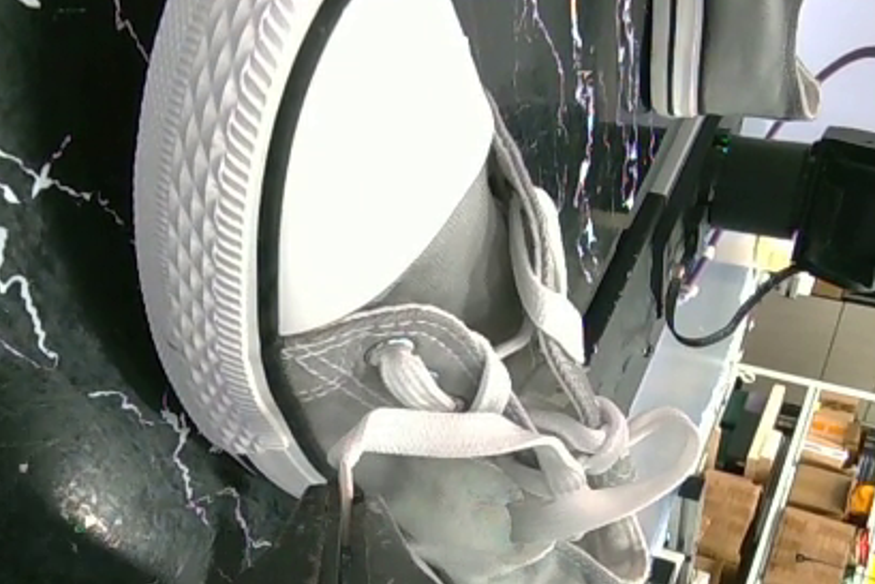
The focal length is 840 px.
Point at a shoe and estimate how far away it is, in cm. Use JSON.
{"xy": [366, 321], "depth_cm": 15.3}
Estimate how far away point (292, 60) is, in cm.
11.9
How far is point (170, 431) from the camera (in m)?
0.18
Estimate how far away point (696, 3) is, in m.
0.38
